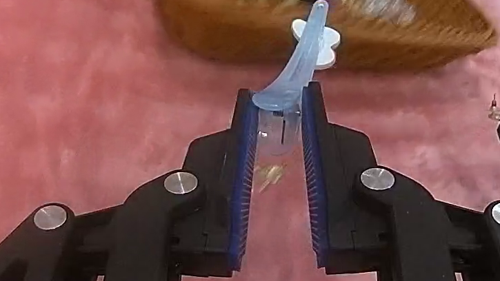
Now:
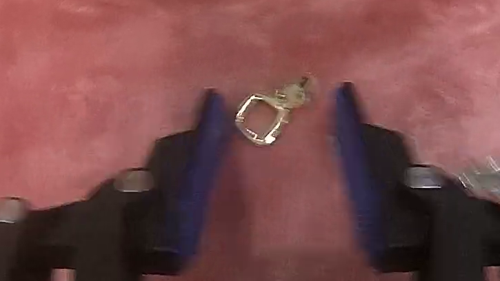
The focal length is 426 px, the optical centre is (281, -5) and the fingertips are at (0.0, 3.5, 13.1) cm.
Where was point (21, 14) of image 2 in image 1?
[105, 78]
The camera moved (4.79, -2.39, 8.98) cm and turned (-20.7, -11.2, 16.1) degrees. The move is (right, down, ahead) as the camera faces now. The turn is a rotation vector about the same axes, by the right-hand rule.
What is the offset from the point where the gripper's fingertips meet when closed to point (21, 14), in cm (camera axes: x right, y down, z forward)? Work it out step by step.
Same point in image 1: (105, 78)
Lens distortion: too large to triangulate
Depth by eye ≈ 13.0 cm
Right of the camera ≈ -9.2 cm
Down from the camera ≈ 0.7 cm
Offset = (right, down, depth) - fingertips = (-9.2, 0.7, 13.0) - (0.0, 3.5, 13.1) = (-9.2, -2.8, -0.1) cm
Between the fingers? no
